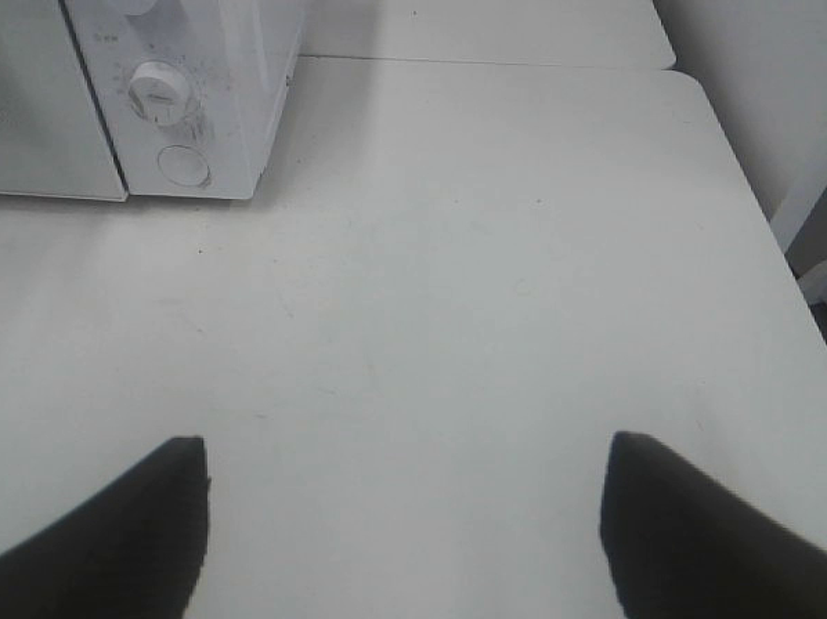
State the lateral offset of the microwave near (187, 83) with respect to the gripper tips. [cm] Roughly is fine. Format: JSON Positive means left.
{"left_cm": 13}
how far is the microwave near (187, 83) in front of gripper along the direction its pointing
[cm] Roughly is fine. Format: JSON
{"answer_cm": 37}
